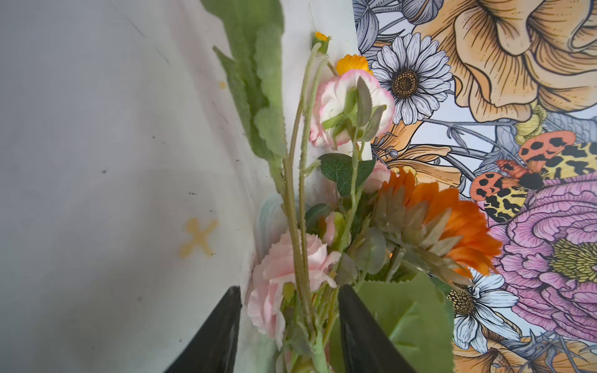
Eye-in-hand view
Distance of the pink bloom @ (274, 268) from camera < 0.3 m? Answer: yes
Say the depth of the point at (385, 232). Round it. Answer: around 0.16 m
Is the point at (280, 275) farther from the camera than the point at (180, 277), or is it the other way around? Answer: the point at (280, 275)
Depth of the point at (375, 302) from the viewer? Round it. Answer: around 0.13 m
